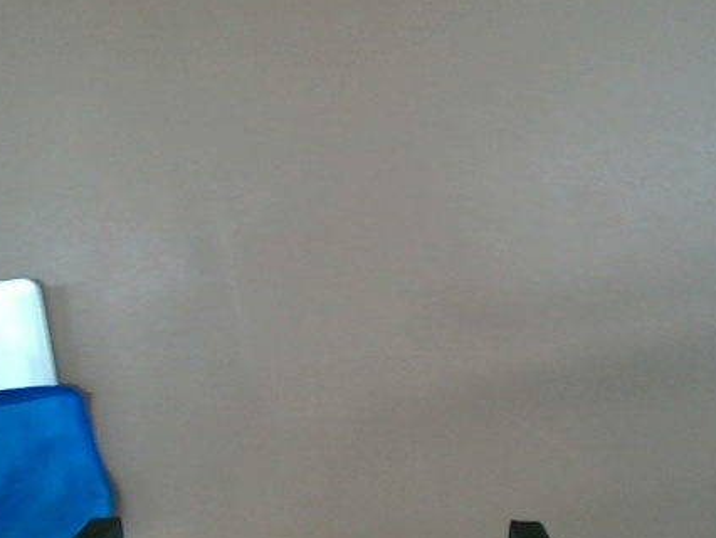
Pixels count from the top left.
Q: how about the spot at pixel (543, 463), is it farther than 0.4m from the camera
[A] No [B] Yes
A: B
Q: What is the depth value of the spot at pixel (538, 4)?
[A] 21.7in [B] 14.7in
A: A
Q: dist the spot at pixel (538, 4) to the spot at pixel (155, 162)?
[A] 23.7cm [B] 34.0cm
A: B
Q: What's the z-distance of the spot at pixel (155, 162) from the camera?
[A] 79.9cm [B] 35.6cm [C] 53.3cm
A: C
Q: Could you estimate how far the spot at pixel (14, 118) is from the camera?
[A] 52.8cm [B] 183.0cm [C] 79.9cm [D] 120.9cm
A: A
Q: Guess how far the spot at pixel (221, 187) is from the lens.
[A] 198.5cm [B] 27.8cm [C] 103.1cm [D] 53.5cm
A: D
